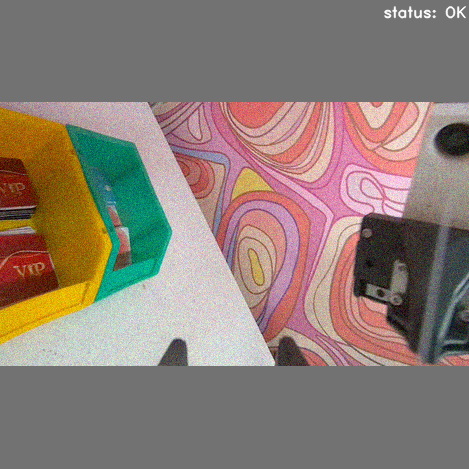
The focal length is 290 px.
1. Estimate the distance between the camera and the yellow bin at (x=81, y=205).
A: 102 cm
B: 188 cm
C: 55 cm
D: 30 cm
D
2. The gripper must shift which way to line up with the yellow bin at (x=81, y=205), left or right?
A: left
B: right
A
